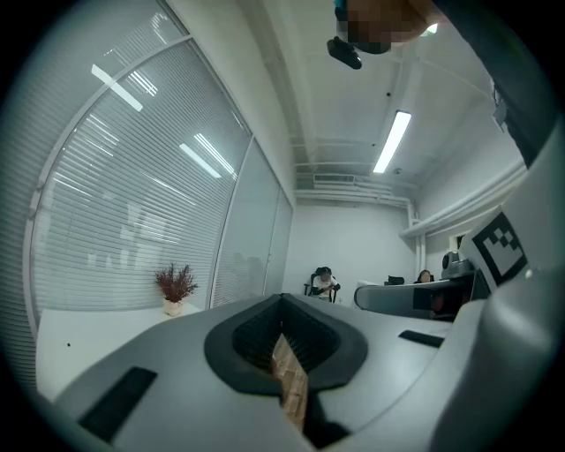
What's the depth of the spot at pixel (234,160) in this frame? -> 1.08 m
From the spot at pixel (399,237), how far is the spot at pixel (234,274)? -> 3.56 m
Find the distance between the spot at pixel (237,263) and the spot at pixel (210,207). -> 0.62 m
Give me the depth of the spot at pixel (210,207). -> 0.89 m
